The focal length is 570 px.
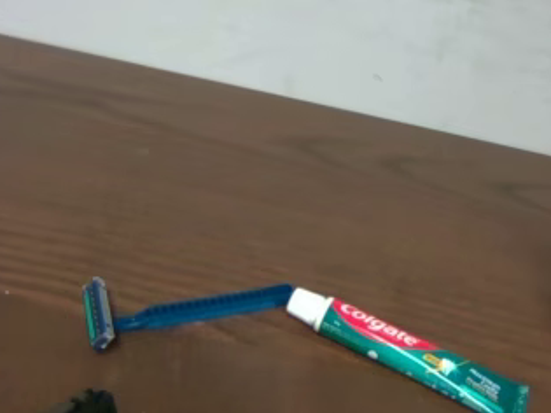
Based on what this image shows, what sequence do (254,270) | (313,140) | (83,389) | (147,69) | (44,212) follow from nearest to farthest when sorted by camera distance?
1. (83,389)
2. (254,270)
3. (44,212)
4. (313,140)
5. (147,69)

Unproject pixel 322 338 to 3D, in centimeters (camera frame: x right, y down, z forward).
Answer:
(2.9, 7.7, 33.2)

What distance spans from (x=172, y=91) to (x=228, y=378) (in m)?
0.358

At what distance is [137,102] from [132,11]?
110 mm

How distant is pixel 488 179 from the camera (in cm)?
52.9

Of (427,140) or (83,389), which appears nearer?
(83,389)

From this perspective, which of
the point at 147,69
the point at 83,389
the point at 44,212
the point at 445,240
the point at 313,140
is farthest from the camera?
the point at 147,69

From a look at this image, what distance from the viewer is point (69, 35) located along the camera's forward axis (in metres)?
0.627

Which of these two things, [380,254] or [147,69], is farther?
[147,69]

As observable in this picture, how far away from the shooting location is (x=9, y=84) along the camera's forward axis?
0.547 m

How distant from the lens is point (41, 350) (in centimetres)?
30.7

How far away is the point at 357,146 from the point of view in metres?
0.549

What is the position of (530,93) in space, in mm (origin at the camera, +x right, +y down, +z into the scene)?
(269, -120, 565)

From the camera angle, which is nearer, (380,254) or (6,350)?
(6,350)

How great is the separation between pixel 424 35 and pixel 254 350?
0.381 metres

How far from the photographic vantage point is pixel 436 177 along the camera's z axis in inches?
20.36

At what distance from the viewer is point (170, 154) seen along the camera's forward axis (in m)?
0.484

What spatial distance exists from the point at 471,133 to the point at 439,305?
29.5 cm

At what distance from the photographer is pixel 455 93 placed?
0.582 metres

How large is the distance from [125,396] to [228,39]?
40.6 centimetres

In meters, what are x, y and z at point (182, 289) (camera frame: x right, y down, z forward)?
(-0.053, 0.050, 0.355)

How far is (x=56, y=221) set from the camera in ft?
1.299

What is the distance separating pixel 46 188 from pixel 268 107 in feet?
0.789
